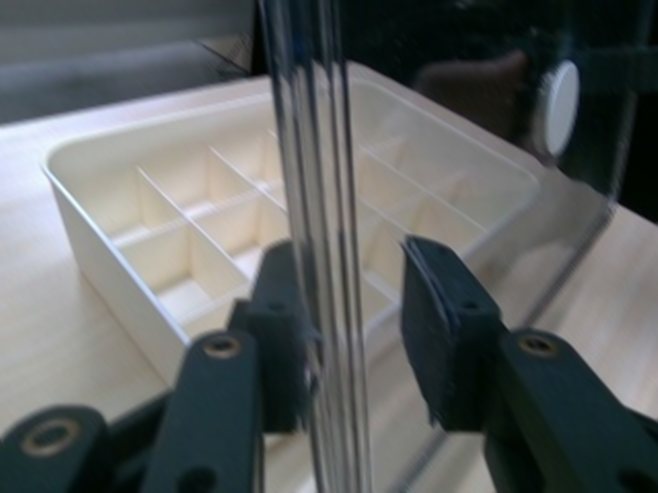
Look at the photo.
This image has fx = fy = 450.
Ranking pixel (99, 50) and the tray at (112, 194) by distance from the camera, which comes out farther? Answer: Pixel (99, 50)
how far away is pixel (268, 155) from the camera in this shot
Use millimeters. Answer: 369 mm
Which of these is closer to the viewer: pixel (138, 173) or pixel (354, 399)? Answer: Pixel (354, 399)
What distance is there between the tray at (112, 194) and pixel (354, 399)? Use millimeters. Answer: 253 mm
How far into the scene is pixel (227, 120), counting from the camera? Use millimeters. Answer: 325 mm
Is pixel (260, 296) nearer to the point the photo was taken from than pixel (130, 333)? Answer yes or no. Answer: Yes
